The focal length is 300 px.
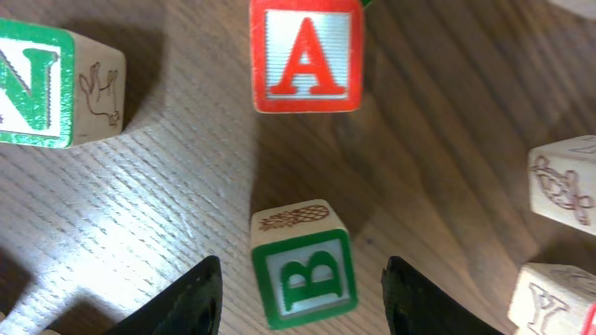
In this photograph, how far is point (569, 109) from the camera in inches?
5.04

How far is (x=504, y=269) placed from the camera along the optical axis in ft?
0.458

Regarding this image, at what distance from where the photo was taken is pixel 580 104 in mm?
128

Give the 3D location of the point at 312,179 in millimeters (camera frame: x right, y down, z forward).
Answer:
(5, 4, 118)

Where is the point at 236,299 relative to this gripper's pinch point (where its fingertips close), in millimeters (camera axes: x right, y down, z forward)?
(-25, 20, 29)

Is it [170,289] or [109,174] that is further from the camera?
[109,174]

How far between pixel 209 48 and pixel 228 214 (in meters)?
0.060

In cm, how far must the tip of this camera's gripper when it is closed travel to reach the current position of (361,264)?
4.3

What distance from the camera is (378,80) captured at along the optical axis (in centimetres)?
11.4

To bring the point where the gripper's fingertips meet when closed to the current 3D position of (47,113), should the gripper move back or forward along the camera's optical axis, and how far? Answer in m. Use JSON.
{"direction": "back", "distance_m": 0.021}

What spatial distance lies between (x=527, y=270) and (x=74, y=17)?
20.6 centimetres

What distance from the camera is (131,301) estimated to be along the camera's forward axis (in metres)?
0.118

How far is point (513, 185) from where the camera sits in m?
0.131

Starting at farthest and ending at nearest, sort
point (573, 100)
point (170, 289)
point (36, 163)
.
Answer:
1. point (573, 100)
2. point (36, 163)
3. point (170, 289)

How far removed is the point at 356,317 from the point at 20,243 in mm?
134

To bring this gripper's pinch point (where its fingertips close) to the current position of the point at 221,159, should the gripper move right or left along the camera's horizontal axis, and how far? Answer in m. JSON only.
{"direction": "left", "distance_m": 0.028}

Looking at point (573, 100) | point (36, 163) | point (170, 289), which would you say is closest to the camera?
point (170, 289)

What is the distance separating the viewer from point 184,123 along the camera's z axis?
0.108 metres

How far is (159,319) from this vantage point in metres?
0.061

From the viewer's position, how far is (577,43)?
0.123m

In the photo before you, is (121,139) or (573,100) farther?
(573,100)

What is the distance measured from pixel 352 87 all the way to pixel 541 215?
0.387 feet

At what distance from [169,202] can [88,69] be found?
52 millimetres

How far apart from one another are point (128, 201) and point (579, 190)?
167 mm

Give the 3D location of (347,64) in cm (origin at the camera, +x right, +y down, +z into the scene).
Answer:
(1.3, -2.8, 8.2)

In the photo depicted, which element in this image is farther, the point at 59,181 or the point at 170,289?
the point at 59,181

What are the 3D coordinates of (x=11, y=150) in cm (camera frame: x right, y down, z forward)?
(-9.8, -0.6, 10.2)
